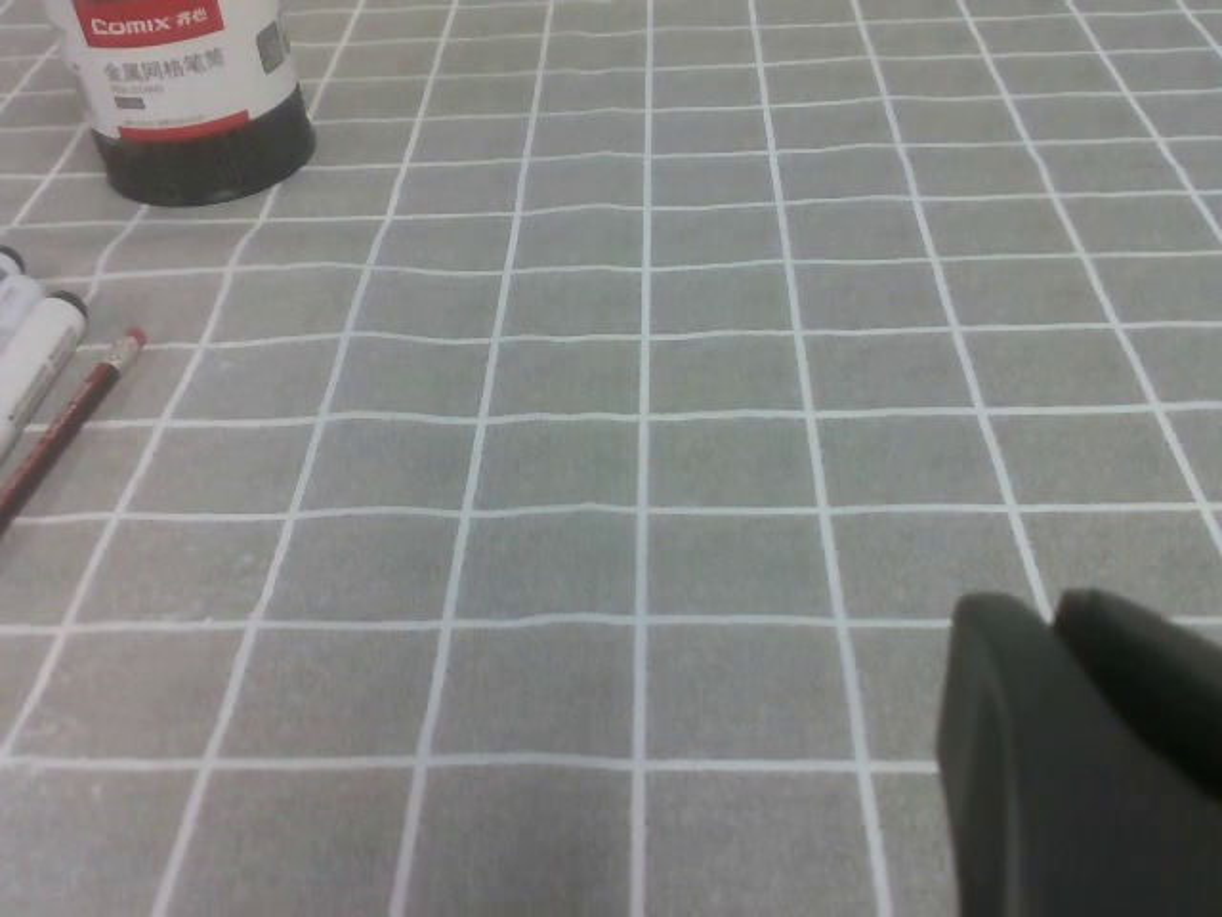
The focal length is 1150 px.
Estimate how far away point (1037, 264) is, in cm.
37.4
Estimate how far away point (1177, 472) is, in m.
0.302
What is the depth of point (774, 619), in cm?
27.5
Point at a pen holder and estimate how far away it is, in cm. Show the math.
Location: (182, 96)
Edge pixels: (88, 113), (293, 60)
Size in pixels = sqrt((293 - 88)**2 + (113 - 60)**2) = 212 px
True size ~ 7.7 cm
Depth = focal length * true size / size in pixels = 1150 * 7.7 / 212 = 41.8 cm
